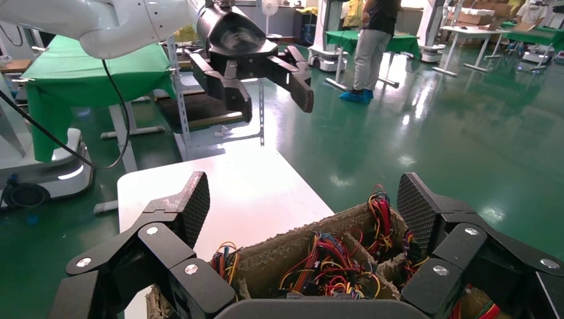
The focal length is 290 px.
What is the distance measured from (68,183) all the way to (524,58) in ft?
26.46

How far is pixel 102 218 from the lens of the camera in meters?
1.63

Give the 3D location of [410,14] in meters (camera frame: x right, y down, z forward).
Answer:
(3.108, -3.660, 7.124)

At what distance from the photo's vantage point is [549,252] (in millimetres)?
1673

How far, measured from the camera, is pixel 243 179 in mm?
1013

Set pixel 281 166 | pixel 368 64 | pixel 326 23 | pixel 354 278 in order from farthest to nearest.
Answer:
pixel 326 23 > pixel 368 64 > pixel 281 166 > pixel 354 278

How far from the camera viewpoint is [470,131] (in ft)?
9.92

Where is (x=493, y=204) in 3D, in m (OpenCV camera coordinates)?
(1.465, 0.292, 2.013)

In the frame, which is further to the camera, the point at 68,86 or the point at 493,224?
the point at 493,224

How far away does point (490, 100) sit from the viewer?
12.807 ft

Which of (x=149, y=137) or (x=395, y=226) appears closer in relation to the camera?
(x=395, y=226)

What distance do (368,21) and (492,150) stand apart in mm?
1775

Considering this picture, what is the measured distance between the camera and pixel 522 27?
608.1 cm

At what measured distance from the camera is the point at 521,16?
6.52m

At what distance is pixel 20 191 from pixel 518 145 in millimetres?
3942

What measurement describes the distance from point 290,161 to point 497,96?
11.546ft

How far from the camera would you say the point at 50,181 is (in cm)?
164.3

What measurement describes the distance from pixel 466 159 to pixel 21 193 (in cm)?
318.5

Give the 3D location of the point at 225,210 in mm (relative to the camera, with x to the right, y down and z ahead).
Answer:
(-178, 145, 882)

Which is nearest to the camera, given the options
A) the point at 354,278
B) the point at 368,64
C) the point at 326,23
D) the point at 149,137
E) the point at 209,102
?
the point at 354,278

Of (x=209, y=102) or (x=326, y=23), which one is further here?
(x=326, y=23)

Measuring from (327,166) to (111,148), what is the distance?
1722mm

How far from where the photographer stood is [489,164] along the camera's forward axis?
247.0cm
